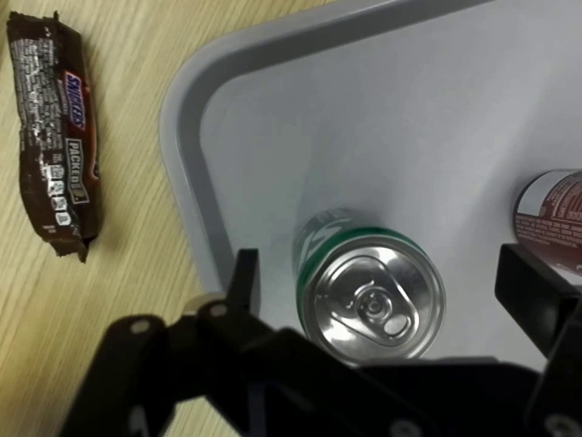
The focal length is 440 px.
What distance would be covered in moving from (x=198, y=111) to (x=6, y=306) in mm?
168

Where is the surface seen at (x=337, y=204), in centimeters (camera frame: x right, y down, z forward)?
(2.8, -0.8, 27.1)

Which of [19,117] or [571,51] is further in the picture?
[571,51]

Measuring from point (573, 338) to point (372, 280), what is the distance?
0.274ft

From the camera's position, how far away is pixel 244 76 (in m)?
0.265

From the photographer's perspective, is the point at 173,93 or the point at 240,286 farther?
the point at 173,93

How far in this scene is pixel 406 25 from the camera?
26.3 cm

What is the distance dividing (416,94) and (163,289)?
194 mm

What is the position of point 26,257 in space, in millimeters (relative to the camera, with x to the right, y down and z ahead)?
(-160, 23, 272)

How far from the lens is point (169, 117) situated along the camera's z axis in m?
0.253

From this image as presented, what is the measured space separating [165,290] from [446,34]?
0.751ft

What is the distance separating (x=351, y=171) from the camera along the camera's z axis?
0.885 feet

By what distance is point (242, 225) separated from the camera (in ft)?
0.890

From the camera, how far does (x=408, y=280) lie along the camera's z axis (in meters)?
0.174

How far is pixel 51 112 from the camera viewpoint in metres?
0.237

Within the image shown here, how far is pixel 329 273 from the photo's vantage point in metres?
0.174

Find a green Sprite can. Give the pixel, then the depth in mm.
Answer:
(373, 304), 174 mm

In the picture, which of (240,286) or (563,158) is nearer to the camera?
(240,286)
